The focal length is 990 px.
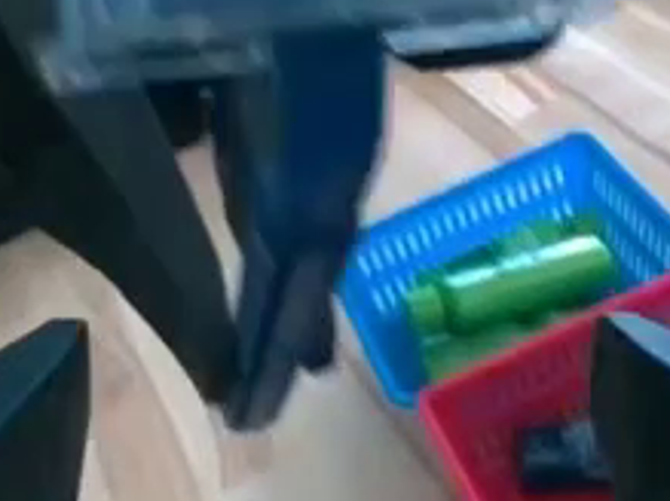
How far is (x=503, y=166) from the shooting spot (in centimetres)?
51.4

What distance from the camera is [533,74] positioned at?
660 mm

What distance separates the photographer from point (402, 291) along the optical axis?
52.2 centimetres

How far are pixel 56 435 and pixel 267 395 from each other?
4.7 centimetres

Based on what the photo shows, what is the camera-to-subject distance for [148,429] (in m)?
0.539

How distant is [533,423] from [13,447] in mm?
387

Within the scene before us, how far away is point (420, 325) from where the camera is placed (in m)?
0.481

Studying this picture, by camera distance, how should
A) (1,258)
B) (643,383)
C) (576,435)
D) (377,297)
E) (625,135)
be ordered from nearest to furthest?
(643,383) < (576,435) < (377,297) < (625,135) < (1,258)

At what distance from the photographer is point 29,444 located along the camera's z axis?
84 mm

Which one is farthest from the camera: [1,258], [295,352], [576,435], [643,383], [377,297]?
[1,258]

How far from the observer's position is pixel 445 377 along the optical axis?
47.3 centimetres

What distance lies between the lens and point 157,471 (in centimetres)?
51.8

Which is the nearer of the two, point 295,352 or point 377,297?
point 295,352

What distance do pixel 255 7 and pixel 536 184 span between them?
0.466 m

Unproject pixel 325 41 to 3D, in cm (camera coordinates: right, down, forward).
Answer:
(-0.1, -1.6, 7.5)

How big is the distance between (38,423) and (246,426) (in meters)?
0.059

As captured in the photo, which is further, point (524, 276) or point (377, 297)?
point (377, 297)

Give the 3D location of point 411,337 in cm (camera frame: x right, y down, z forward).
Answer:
(3.8, 4.4, 51.9)

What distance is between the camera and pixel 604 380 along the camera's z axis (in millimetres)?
108

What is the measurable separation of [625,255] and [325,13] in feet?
1.496

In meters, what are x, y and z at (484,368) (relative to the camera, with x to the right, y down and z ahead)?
(0.063, 0.050, 0.431)

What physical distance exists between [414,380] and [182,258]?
0.375 m
